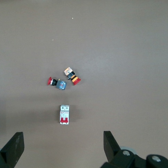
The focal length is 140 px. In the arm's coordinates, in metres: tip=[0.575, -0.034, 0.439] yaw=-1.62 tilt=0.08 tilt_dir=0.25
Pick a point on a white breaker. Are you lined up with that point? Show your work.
White breaker: at (64, 114)
Going straight down, the gripper lands at: (71, 94)
Error right in the image ≈ -0.027 m
Error up in the image ≈ -0.076 m
Image right, in the arm's axes = (cos(yaw), sin(yaw)) = (cos(-1.62), sin(-1.62)) = (-0.049, -0.999)
Image up, in the arm's axes = (-sin(yaw), cos(yaw)) = (0.999, -0.049)
Move = error right × image right + error up × image up = -0.027 × (-0.049, -0.999) + (-0.076) × (0.999, -0.049) = (-0.075, 0.031) m
New position = tip + move = (0.575, -0.034) + (-0.075, 0.031) = (0.500, -0.003) m
Distance to move = √((-0.075)² + 0.031²) = 0.081 m
Lined up (within 0.02 m)? 0.081 ≥ 0.02, so no
